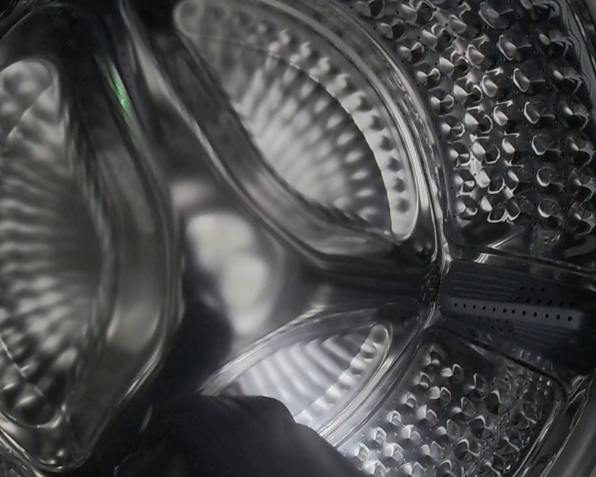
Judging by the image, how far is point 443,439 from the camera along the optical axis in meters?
0.194

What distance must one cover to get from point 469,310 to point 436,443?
13.7 centimetres

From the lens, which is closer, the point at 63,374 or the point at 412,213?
the point at 63,374

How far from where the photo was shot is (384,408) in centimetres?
26.0

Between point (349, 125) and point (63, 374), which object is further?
point (349, 125)

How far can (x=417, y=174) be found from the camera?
0.283m

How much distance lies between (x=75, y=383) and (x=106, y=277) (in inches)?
3.40

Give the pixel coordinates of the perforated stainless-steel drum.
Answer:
[516,111]

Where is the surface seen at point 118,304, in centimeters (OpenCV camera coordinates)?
(-10.7, 3.6, 12.4)

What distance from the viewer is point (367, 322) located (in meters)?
0.239

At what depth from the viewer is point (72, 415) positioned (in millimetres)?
110

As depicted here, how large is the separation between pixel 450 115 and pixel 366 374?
0.294 metres

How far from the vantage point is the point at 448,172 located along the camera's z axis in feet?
0.856

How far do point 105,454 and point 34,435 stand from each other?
0.064m

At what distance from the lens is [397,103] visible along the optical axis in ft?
0.810

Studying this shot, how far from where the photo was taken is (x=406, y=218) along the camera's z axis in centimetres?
27.6

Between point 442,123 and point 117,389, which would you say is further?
point 442,123

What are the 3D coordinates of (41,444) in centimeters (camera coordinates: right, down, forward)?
(-19.8, 15.6, 9.1)
